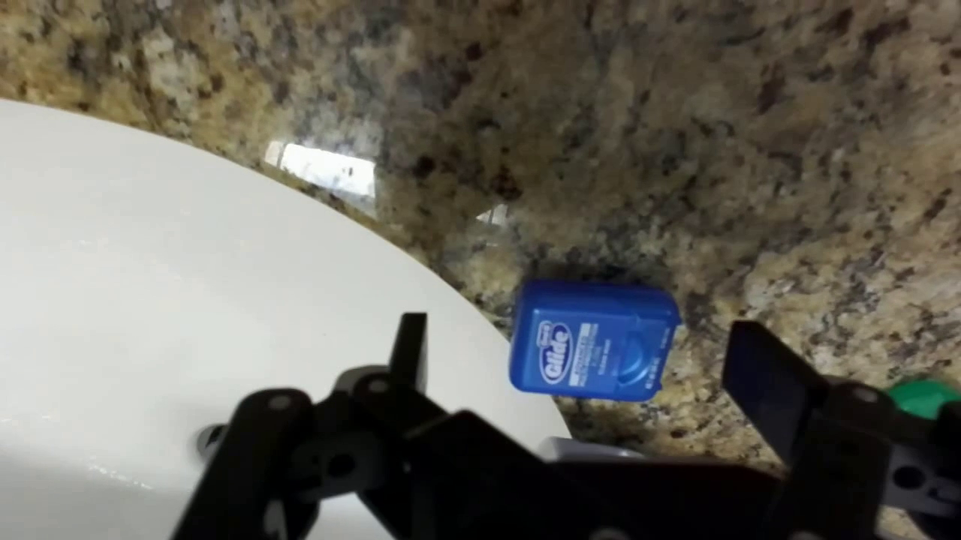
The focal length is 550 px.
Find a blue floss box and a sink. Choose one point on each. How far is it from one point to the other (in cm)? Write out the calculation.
Blue floss box: pixel (597, 341), depth ≈ 17.7 cm
Sink: pixel (188, 262), depth ≈ 18.9 cm
Offset in the image plane ≈ 14.0 cm
Depth offset = 18.9 − 17.7 = 1.2 cm
Distance = √(offset in the image plane² + depth offset²) = √(14.0² + 1.2²) = 14.1 cm
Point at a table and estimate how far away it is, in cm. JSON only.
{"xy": [751, 135], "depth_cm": 16.2}
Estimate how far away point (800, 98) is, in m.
0.157
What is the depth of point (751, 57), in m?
0.152
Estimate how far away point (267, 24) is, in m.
0.149
